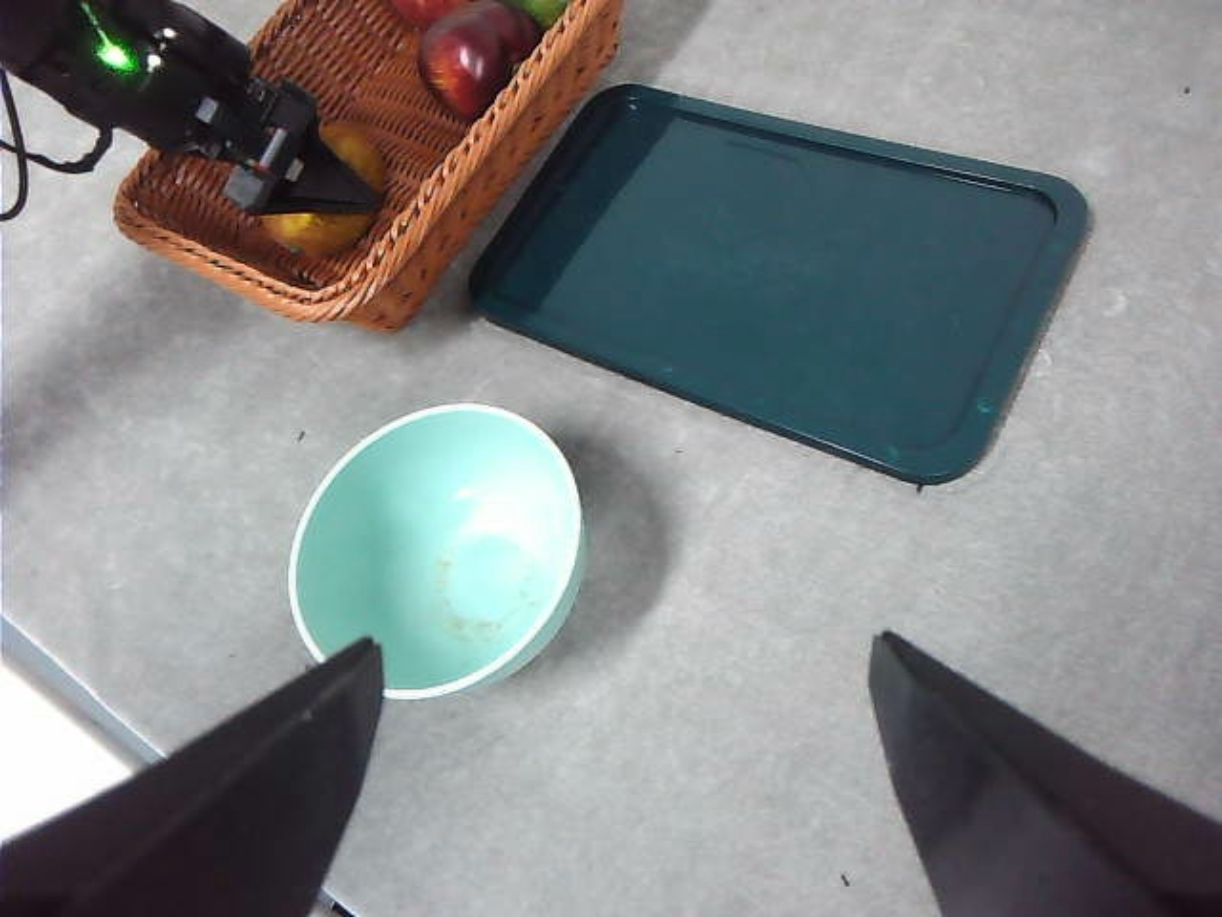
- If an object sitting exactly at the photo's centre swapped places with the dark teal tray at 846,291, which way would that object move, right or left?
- right
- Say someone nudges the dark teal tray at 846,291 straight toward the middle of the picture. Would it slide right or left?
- left
